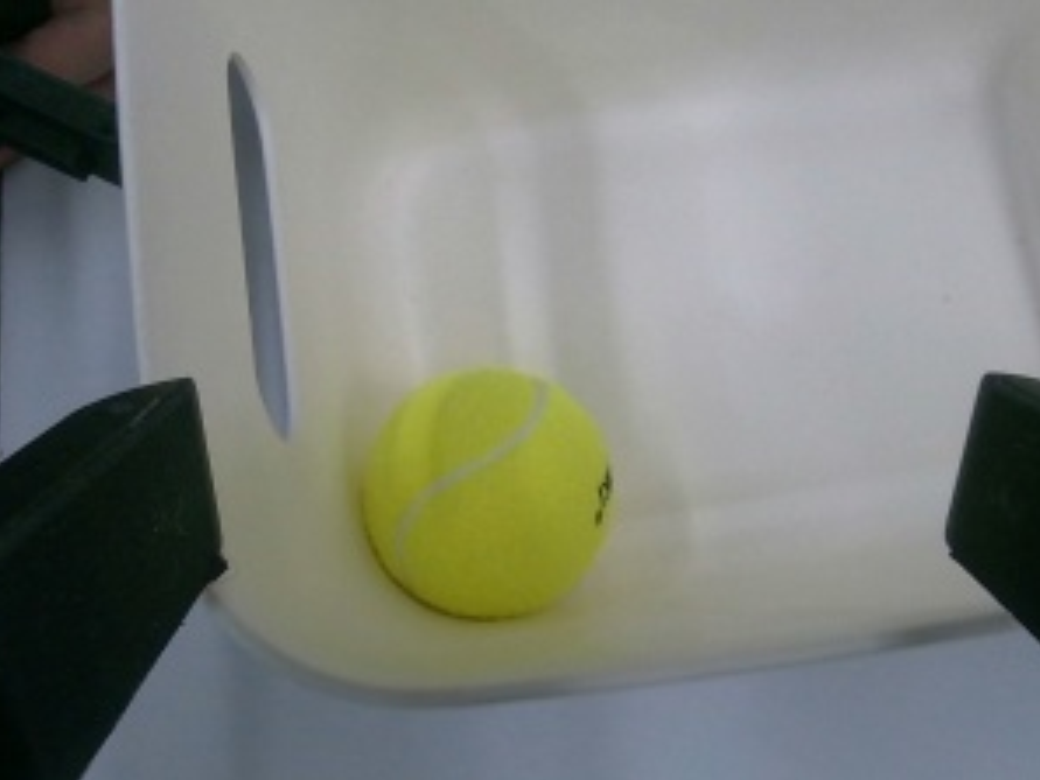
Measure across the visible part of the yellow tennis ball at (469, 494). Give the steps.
True span ≈ 6.3 cm
Edges: (362, 494), (607, 494)
Span in the image = 607 - 362 = 245 px
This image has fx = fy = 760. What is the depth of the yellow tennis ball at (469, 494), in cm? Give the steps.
Distance = focal length × true span / span in the image = 760 × 6.3 / 245 = 19.5 cm
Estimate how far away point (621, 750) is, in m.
0.230
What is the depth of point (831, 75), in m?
0.253
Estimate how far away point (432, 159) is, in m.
0.255
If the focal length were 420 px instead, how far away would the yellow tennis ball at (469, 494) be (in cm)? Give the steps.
Distance = focal length × true span / span in the image = 420 × 6.3 / 245 = 10.8 cm
